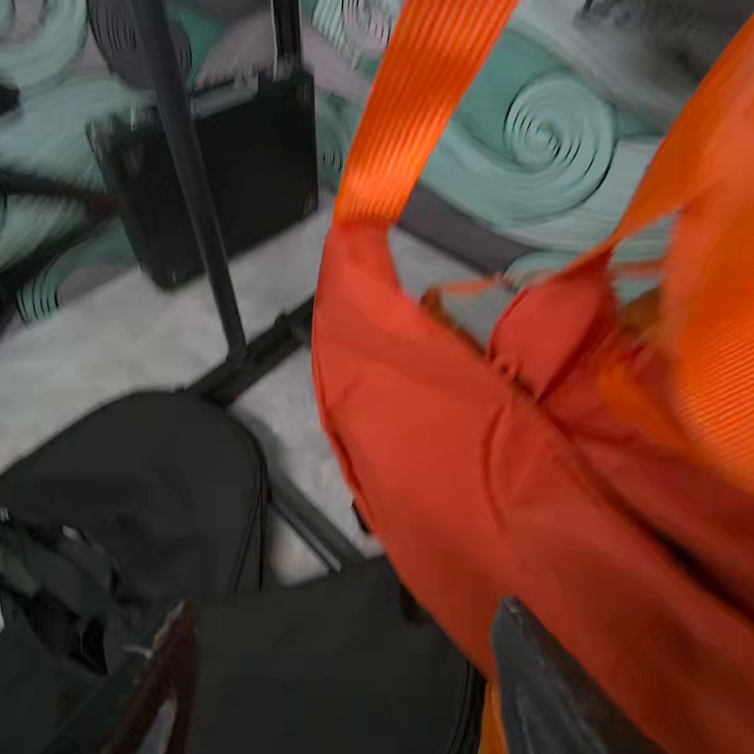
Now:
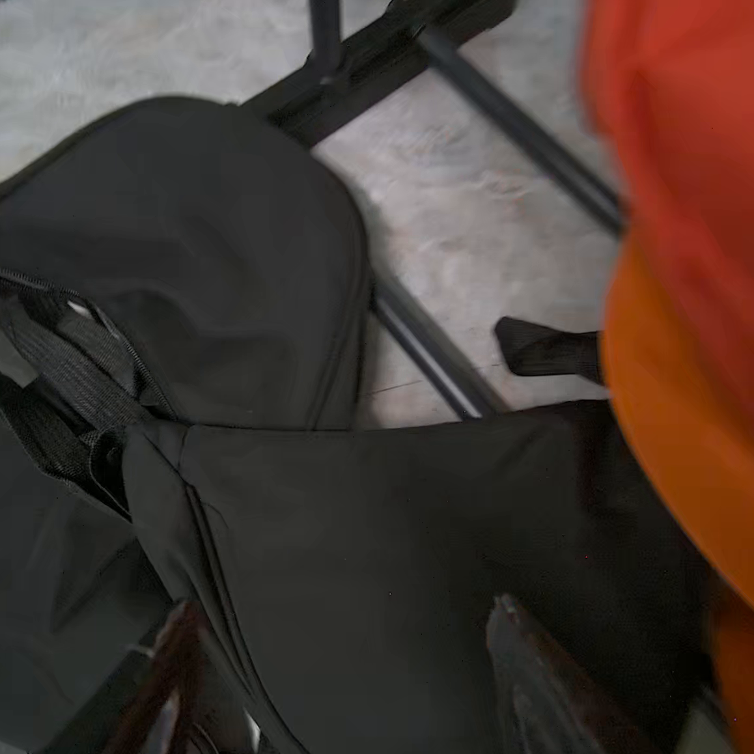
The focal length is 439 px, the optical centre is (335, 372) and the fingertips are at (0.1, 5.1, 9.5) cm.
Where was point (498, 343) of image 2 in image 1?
[356, 516]
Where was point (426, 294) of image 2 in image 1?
[312, 489]
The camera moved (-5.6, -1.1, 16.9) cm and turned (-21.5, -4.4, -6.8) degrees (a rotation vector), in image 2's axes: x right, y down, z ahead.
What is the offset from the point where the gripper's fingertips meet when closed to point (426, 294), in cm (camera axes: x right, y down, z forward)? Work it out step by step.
In image 1: (312, 489)
Lens distortion: small
Corrected for the turn = (312, 489) rotated by (21.5, 4.4, 6.8) degrees = (343, 320)
Disparity in x = 343 - 426 = -83 px
Pixels from centre = 343 - 335 = 8 px
Depth = (focal length × move right - pixels from centre × move ahead) / disparity = (439 × (-5.6) - 8 × 16.9) / (-83) = (-2458.4 - 135.2) / (-83) = -2593.6 / (-83) = 31.2 cm
Right of the camera ≈ 6.5 cm
Down from the camera ≈ -5.2 cm
Offset = (right, down, depth) - fingertips = (6.5, -5.2, 31.2) - (0.1, 5.1, 9.5) = (6.4, -10.3, 21.7) cm
Between the fingers? no
